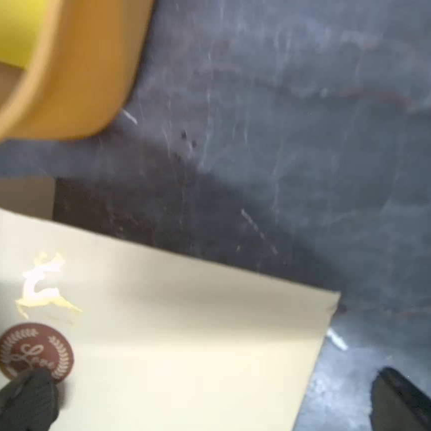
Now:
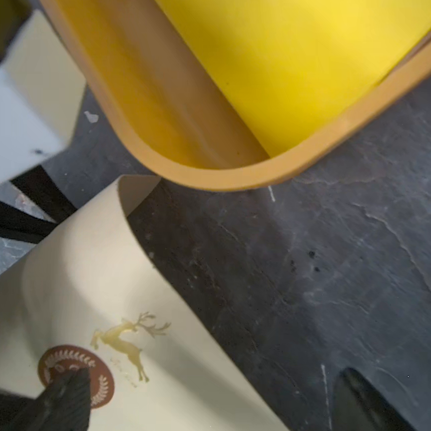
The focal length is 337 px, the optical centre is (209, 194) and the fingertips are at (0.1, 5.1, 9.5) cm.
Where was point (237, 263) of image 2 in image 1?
[141, 190]
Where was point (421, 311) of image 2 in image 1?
[279, 105]
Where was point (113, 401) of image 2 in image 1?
[76, 354]
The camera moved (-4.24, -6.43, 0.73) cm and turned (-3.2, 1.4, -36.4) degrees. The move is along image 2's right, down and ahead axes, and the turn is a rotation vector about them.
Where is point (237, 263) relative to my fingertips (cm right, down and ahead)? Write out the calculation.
Match in image 1: (141, 190)
Lens distortion: small
Without the rotation = (141, 190) rotated by (3.2, -1.4, 36.4) degrees = (154, 130)
Shift in y = 130 - 263 = -133 px
Pixels from centre = 130 - 194 = -64 px
Depth = (focal length · move down - pixels from centre · move ahead) / shift = (337 · (-6.43) - (-64) · 0.73) / (-133) = (-2166.91 - (-46.72)) / (-133) = -2120.19 / (-133) = 15.9 cm
Right of the camera ≈ 1.3 cm
Down from the camera ≈ 3.0 cm
From the fingertips = (right, down, depth) - fingertips = (1.3, 3.0, 15.9) - (0.1, 5.1, 9.5) = (1.2, -2.1, 6.4) cm
Is that point where the fingertips would close? no
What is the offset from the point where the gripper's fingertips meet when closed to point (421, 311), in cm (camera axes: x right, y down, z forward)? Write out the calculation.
Match in image 1: (279, 105)
Lens distortion: small
Without the rotation = (279, 105) rotated by (3.2, -1.4, 36.4) degrees = (317, 144)
Shift in y = 144 - 311 = -167 px
Pixels from centre = 144 - 194 = -50 px
Depth = (focal length · move down - pixels from centre · move ahead) / shift = (337 · (-6.43) - (-50) · 0.73) / (-167) = (-2166.91 - (-36.5)) / (-167) = -2130.41 / (-167) = 12.8 cm
Right of the camera ≈ 8.1 cm
Down from the camera ≈ 4.2 cm
From the fingertips = (right, down, depth) - fingertips = (8.1, 4.2, 12.8) - (0.1, 5.1, 9.5) = (8.0, -0.9, 3.3) cm
Is that point where the fingertips would close? no
